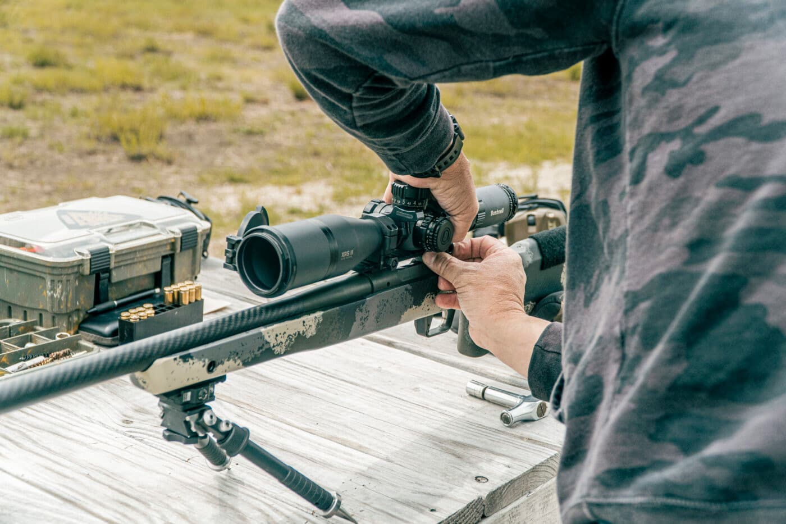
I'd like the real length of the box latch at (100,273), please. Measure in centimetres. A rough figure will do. Looks like 7 centimeters.
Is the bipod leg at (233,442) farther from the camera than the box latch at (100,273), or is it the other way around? The box latch lies farther out.
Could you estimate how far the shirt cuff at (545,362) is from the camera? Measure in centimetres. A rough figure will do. Estimated at 120 centimeters.
